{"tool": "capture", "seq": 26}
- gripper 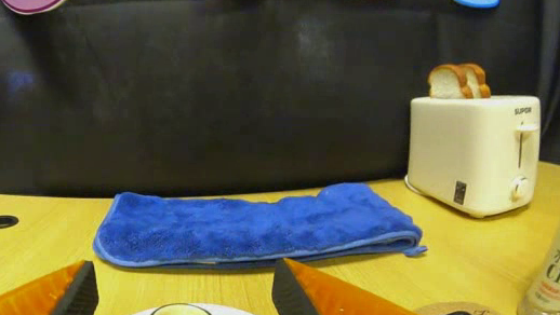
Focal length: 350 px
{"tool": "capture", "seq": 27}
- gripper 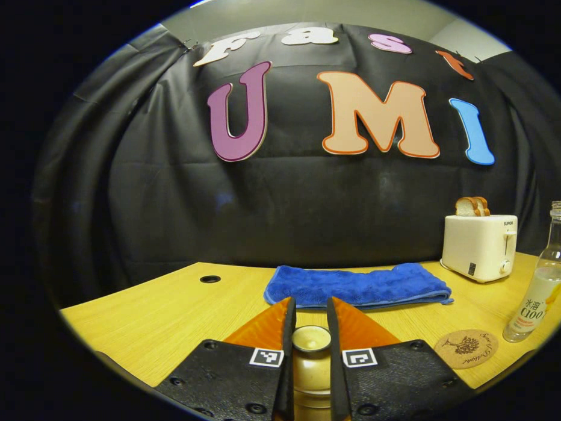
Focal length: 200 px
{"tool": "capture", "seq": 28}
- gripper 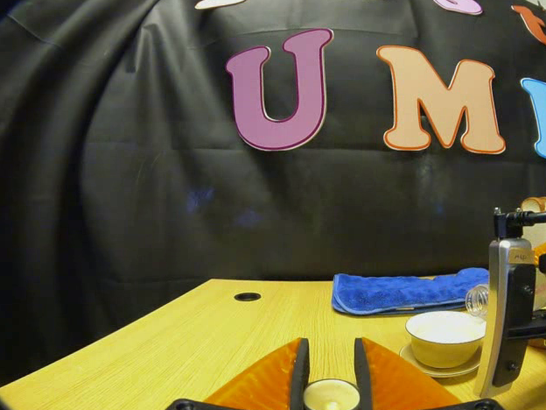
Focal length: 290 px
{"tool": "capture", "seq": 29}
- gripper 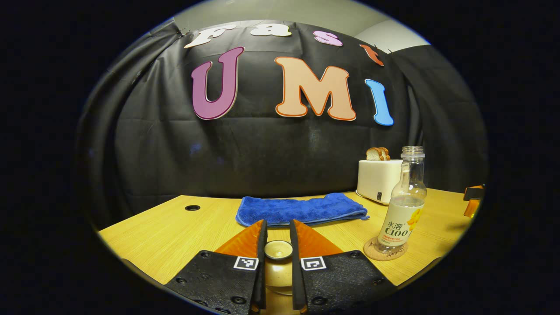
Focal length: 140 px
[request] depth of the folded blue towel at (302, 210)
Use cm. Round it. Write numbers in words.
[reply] Thirty-one centimetres
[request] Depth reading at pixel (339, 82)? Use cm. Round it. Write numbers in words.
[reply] Forty-six centimetres
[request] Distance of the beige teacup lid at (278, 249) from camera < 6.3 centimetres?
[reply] No
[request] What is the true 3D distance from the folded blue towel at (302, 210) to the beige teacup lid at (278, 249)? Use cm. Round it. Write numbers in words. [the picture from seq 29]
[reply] Twenty-two centimetres
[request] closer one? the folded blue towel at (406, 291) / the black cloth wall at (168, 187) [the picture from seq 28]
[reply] The folded blue towel
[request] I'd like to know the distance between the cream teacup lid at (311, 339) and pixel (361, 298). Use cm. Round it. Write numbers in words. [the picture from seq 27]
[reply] Nineteen centimetres
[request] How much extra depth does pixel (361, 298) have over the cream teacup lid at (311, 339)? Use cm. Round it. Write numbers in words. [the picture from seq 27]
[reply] Fifteen centimetres
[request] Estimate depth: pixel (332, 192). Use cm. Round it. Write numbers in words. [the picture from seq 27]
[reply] Forty-six centimetres
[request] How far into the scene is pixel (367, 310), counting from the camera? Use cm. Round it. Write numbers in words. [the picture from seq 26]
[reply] Eleven centimetres
